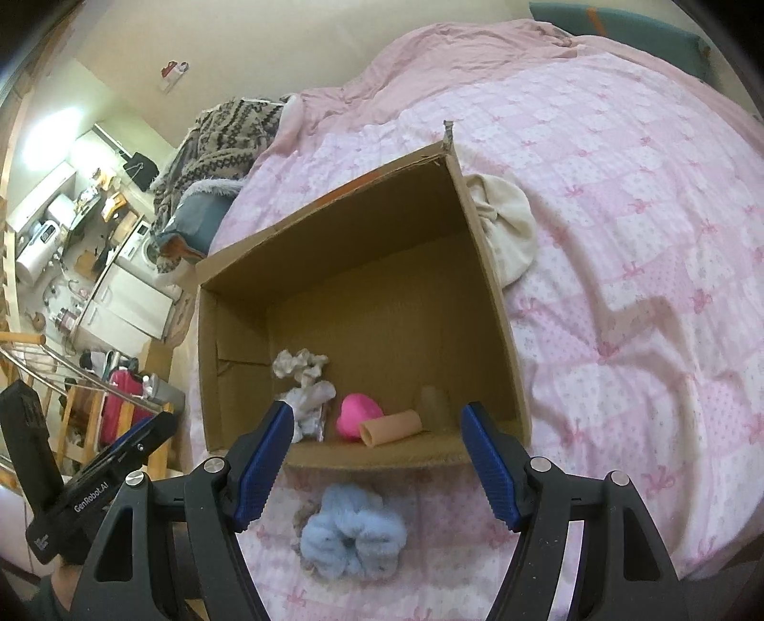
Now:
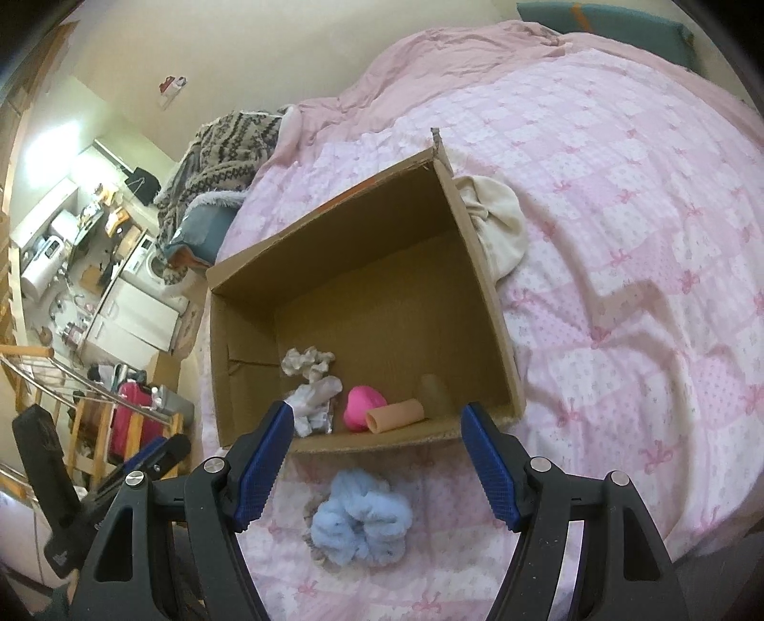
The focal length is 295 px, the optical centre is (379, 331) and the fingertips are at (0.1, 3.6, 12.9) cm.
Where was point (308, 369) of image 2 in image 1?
[300, 373]
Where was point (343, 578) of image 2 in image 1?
[332, 589]
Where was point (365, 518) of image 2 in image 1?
[357, 536]
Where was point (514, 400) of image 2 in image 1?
[519, 415]
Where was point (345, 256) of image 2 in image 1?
[344, 254]
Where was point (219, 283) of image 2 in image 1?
[209, 278]
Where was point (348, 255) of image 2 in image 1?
[347, 253]
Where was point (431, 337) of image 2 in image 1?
[433, 345]
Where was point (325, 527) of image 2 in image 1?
[315, 541]
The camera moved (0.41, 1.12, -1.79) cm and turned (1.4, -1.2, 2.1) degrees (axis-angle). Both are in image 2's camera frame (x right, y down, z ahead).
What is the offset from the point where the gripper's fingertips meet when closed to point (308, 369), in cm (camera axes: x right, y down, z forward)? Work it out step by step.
In image 1: (300, 373)
Lens distortion: small
With the camera's turn undone = (300, 373) rotated by (-1.4, 1.2, -2.1) degrees = (308, 383)
Shift in y = 383 - 369 = 14 px
Pixels from centre = 383 - 331 = 52 px
Depth = (focal length * move down - pixels from centre * move ahead) / shift = (295 * 1.12 - 52 * (-1.79)) / 14 = (330.4 - (-93.08)) / 14 = 423.48 / 14 = 30.2 cm
Right of the camera ≈ -7.5 cm
Down from the camera ≈ 4.0 cm
From the fingertips = (right, down, depth) - fingertips = (-7.5, 4.0, 30.2) - (0.1, 3.6, 12.9) = (-7.6, 0.4, 17.3) cm
Between the fingers? no
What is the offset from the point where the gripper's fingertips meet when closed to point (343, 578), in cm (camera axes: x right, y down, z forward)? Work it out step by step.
In image 1: (332, 589)
Lens distortion: too large to triangulate
Depth ≈ 20.2 cm
Right of the camera ≈ -3.4 cm
Down from the camera ≈ 23.2 cm
From the fingertips = (right, down, depth) - fingertips = (-3.4, 23.2, 20.2) - (0.1, 3.6, 12.9) = (-3.5, 19.6, 7.3) cm
Between the fingers? no
